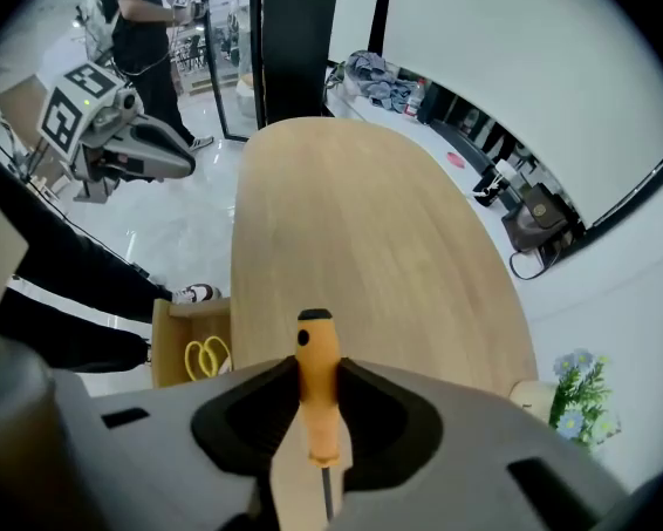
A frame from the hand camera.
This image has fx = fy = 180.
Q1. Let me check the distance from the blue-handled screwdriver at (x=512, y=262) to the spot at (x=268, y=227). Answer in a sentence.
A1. No blue-handled screwdriver in view, so I can't say.

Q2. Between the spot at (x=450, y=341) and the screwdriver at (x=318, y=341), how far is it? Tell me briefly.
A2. approx 8 in

